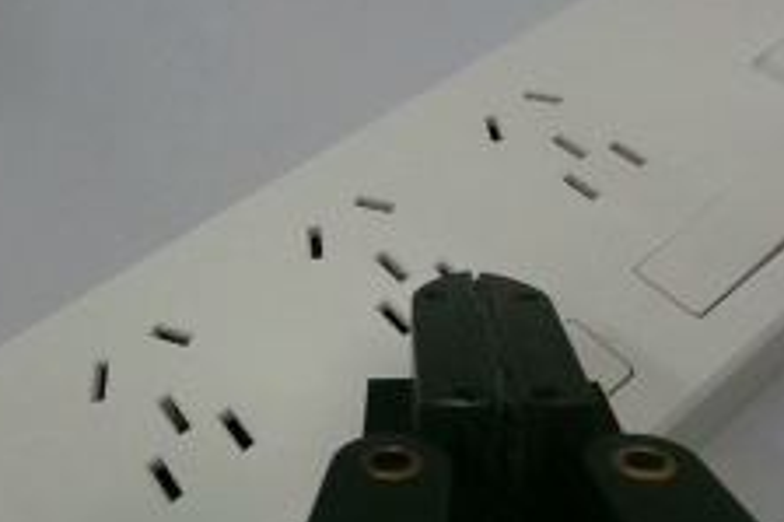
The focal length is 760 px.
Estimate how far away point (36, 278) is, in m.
0.173
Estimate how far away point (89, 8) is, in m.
0.244
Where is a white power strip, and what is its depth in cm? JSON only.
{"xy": [694, 159], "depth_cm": 14.1}
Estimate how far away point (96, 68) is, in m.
0.223
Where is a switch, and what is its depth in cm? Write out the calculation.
Pixel: (740, 229)
Opposite edges: (697, 219), (751, 279)
Apparent span = √((751 - 697)² + (279 - 219)²) = 81 px
Physical span ≈ 1.4 cm
Distance = focal length · physical span / apparent span = 760 · 1.4 / 81 = 13.1 cm
